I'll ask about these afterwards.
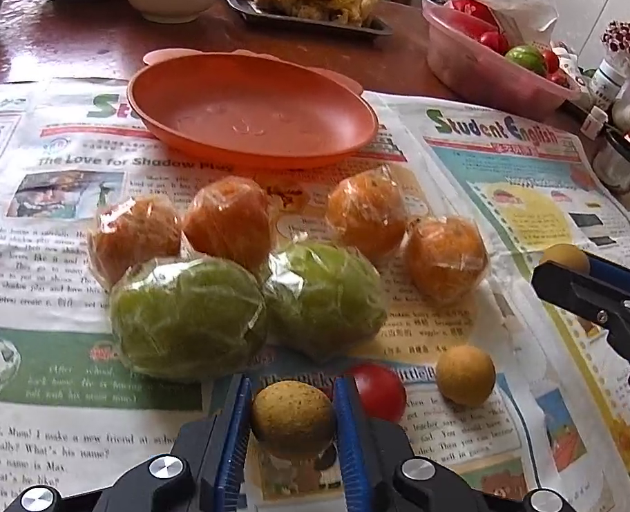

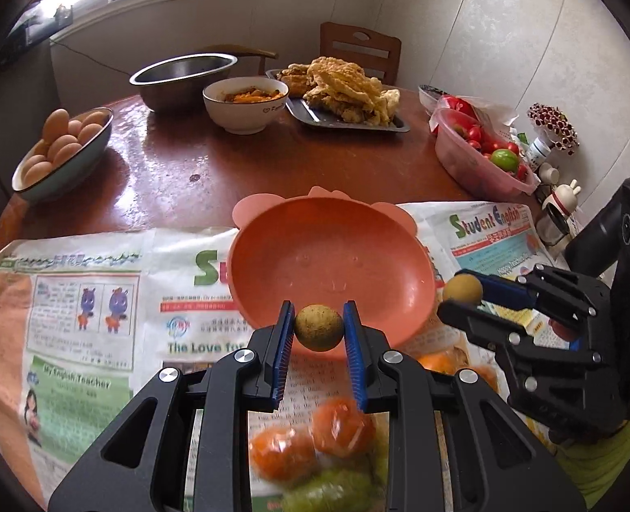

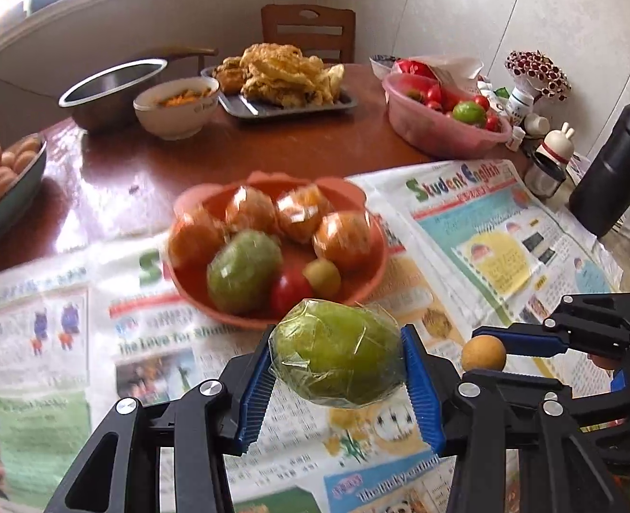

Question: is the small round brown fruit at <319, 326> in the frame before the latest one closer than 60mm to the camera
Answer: No.

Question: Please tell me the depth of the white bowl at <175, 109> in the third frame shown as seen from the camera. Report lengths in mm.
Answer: 277mm.

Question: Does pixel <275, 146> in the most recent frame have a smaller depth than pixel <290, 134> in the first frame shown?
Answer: No.

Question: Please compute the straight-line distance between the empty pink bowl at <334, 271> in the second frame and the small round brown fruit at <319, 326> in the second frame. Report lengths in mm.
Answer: 97mm.

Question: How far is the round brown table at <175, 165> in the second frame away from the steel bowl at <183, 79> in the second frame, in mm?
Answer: 136mm.

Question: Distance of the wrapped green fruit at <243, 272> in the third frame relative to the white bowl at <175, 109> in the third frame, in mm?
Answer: 237mm.

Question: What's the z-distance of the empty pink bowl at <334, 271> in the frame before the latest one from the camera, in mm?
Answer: 202mm.

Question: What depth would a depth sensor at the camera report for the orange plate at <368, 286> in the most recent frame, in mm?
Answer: 191mm.

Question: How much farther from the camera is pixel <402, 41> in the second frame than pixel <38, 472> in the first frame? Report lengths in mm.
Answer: 702mm.

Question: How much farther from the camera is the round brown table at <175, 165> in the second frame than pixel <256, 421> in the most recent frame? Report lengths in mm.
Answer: 166mm.

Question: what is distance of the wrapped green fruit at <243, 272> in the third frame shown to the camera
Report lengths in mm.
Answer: 164mm.

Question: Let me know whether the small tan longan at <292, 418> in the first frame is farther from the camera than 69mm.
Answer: Yes.

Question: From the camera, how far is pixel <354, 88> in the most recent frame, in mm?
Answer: 513mm.

